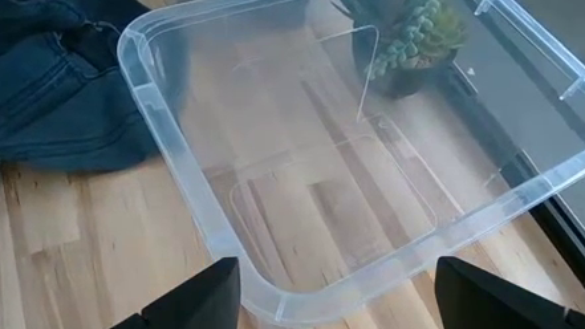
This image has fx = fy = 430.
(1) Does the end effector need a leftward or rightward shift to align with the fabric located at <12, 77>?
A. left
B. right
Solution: A.
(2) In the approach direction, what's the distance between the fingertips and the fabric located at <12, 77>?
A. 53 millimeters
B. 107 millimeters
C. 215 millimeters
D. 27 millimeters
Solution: C.
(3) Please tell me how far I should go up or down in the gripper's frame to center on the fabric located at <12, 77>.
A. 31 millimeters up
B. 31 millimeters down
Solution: A.
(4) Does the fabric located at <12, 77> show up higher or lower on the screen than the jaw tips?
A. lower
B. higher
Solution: B.
